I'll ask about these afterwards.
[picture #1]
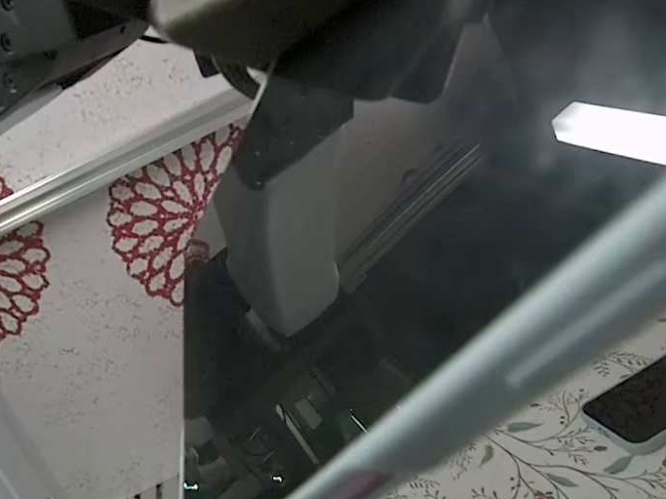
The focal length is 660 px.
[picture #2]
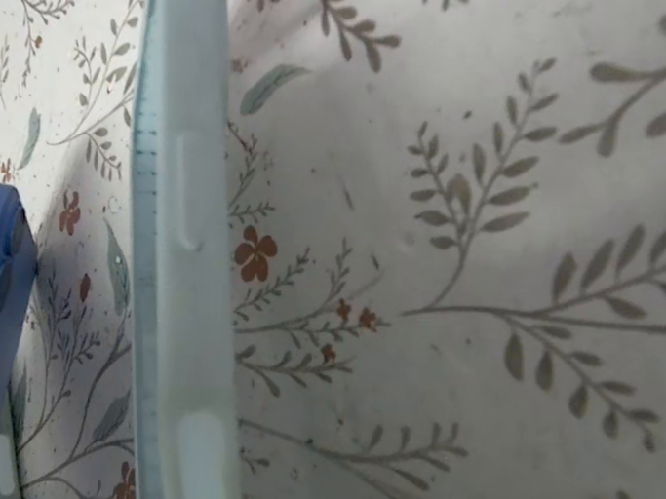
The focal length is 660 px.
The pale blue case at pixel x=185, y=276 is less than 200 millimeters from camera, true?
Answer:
Yes.
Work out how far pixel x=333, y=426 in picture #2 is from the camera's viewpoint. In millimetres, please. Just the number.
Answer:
145
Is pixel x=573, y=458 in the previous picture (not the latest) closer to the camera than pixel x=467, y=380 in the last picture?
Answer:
No.
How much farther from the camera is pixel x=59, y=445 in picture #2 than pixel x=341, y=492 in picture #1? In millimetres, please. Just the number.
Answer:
152
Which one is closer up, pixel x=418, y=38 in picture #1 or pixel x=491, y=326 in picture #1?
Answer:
pixel x=491, y=326 in picture #1
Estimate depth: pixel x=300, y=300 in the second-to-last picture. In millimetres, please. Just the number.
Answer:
93
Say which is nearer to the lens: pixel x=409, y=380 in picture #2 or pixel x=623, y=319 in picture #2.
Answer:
pixel x=623, y=319 in picture #2
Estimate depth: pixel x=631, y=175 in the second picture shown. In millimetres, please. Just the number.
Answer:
108
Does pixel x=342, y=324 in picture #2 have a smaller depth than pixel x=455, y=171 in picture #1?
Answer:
No.
